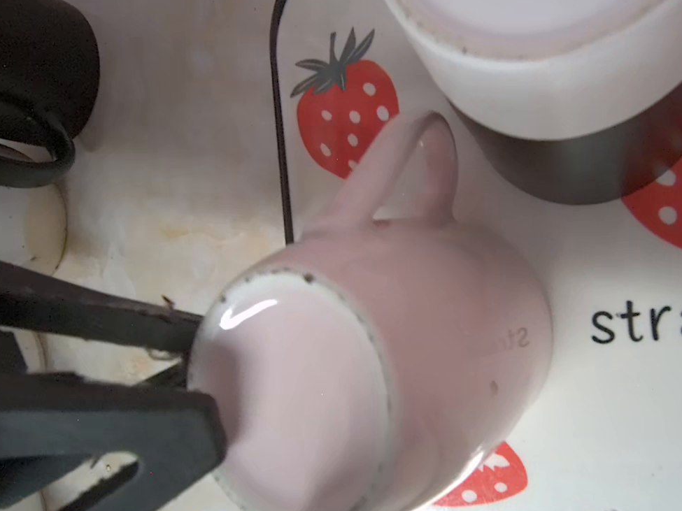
Q: Is point (271, 305) in excess of 5.5 cm from the lens? Answer yes or no.
A: Yes
Q: Estimate the camera's range to point (502, 99). Measure in cm.
A: 8.9 cm
Q: Give me the direct distance from point (502, 99) to point (252, 30). Measure in cm.
A: 18.8 cm
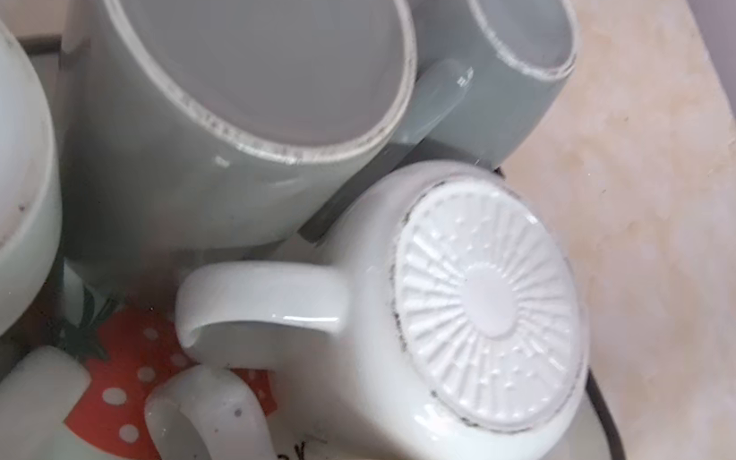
Q: Is point (126, 144) in excess of 26 cm from the lens? Answer yes or no.
A: No
Q: Estimate the camera's range to point (732, 58). Measure in cm.
A: 57.8 cm
Q: Give me the direct distance from point (437, 21) to point (483, 436). Measure in cm.
A: 12.0 cm
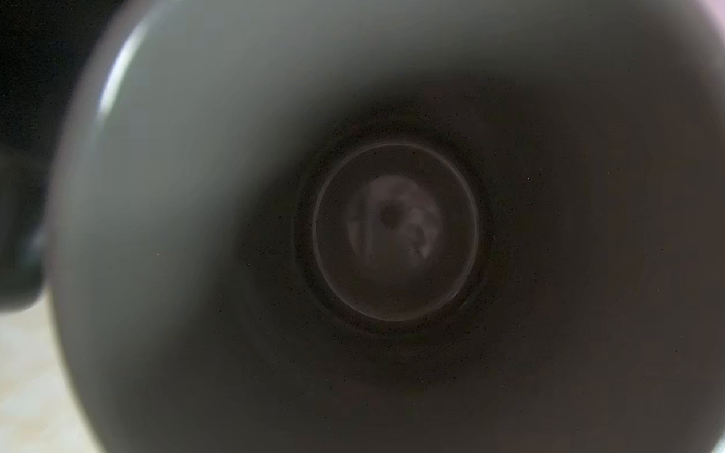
Q: Is point (18, 330) in excess of 9 cm from the lens? Answer yes or no.
A: Yes
Q: Estimate the camera's range to point (55, 404). Measure in cm.
A: 18.6 cm
Q: Give me the direct distance from point (55, 404) to point (35, 408). Measure in cm.
A: 0.7 cm
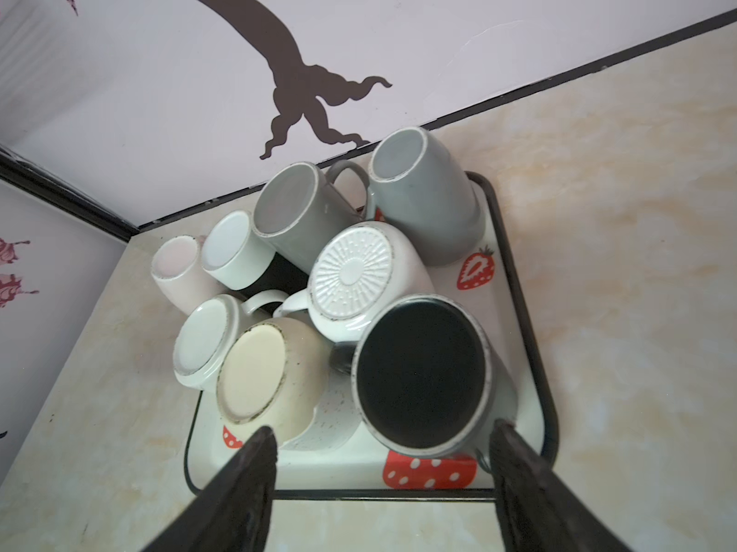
Q: Is point (513, 114) in excess of 14 cm from the lens? Answer yes or no.
A: Yes
Q: Estimate the camera's range to point (214, 468). Measure in cm.
A: 33.1 cm
Q: Give me the direct distance from point (692, 241) to point (214, 468). Measure in cm.
A: 45.4 cm
